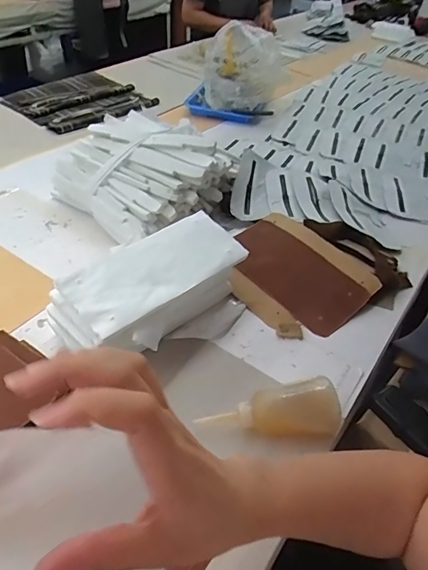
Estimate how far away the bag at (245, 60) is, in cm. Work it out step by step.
Edges: (243, 22), (243, 110)
Physical size ≈ 25.2 cm
Apparent size = 110 - 22 = 88 px
Focal length ≈ 430 px
Depth = focal length · physical size / apparent size = 430 · 25.2 / 88 = 123.1 cm
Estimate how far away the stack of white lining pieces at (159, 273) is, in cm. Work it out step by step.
Edges: (60, 341), (240, 243)
Physical size ≈ 29.6 cm
Apparent size = √((240 - 60)² + (341 - 243)²) = 205 px
Depth = focal length · physical size / apparent size = 430 · 29.6 / 205 = 62.1 cm
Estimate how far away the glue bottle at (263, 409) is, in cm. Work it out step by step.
Edges: (194, 424), (336, 391)
Physical size ≈ 17.5 cm
Apparent size = √((336 - 194)² + (424 - 391)²) = 146 px
Depth = focal length · physical size / apparent size = 430 · 17.5 / 146 = 51.5 cm
